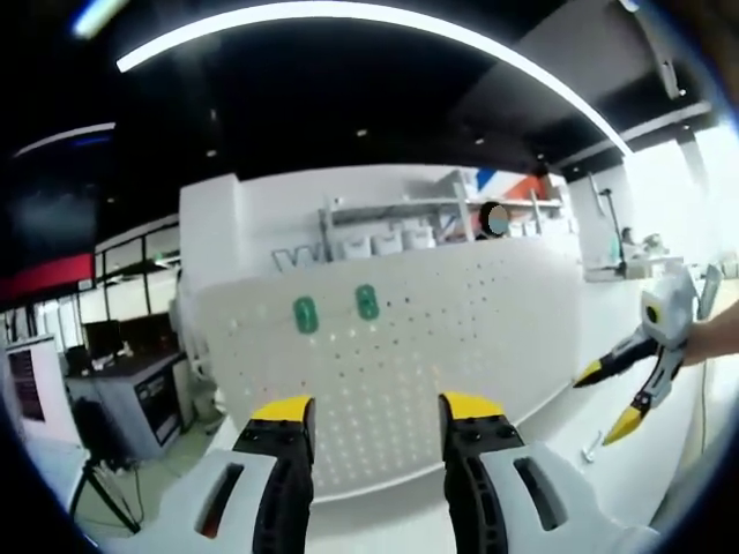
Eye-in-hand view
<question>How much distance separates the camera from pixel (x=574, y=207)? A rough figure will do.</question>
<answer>3.69 m or so.</answer>
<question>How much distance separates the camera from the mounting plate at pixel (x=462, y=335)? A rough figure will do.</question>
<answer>0.34 m or so.</answer>
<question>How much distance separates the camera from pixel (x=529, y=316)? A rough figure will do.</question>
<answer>0.38 m or so.</answer>
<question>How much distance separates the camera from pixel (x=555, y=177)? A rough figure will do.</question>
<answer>3.66 m or so.</answer>
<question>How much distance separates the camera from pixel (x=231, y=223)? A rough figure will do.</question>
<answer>2.26 m or so.</answer>
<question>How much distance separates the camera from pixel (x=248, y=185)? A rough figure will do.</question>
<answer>2.54 m or so.</answer>
